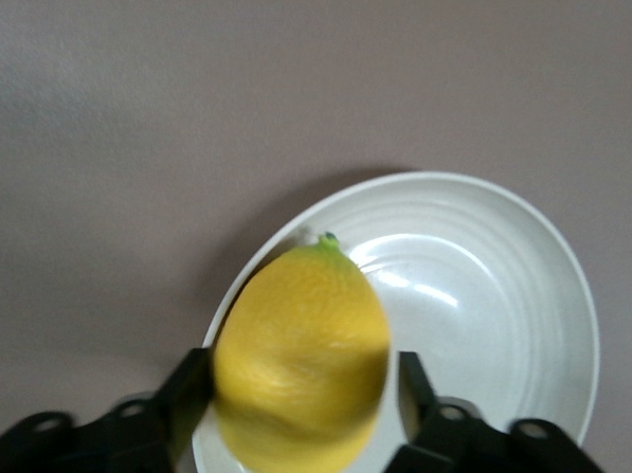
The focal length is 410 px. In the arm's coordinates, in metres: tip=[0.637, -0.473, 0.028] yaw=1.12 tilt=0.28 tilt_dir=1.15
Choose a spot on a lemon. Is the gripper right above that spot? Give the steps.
Lemon: at (300, 357)
Where the gripper would land: (304, 378)
Gap right in the image ~ -0.009 m
Gap up in the image ~ 0.022 m
Image right, in the arm's axes = (cos(yaw), sin(yaw)) = (cos(1.12), sin(1.12)) = (0.436, 0.900)
Image up, in the arm's axes = (-sin(yaw), cos(yaw)) = (-0.900, 0.436)
Move = gap right * image right + gap up * image up = -0.009 * (0.436, 0.900) + 0.022 * (-0.900, 0.436) = (-0.024, 0.001) m
Goal = tip + move = (0.637, -0.473) + (-0.024, 0.001) = (0.613, -0.472) m
Distance to move = sqrt((-0.024)**2 + 0.001**2) = 0.024 m
Lined up (within 0.02 m)? 0.024 >= 0.02, so no
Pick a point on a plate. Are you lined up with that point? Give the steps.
Plate: at (479, 282)
Where the gripper would land: (304, 378)
Gap right in the image ~ 0.089 m
Gap up in the image ~ 0.031 m
Image right, in the arm's axes = (cos(yaw), sin(yaw)) = (cos(1.12), sin(1.12)) = (0.436, 0.900)
Image up, in the arm's axes = (-sin(yaw), cos(yaw)) = (-0.900, 0.436)
Move = gap right * image right + gap up * image up = 0.089 * (0.436, 0.900) + 0.031 * (-0.900, 0.436) = (0.011, 0.094) m
Goal = tip + move = (0.637, -0.473) + (0.011, 0.094) = (0.648, -0.379) m
Distance to move = sqrt(0.011**2 + 0.094**2) = 0.095 m
Lined up (within 0.02 m)? 0.095 >= 0.02, so no
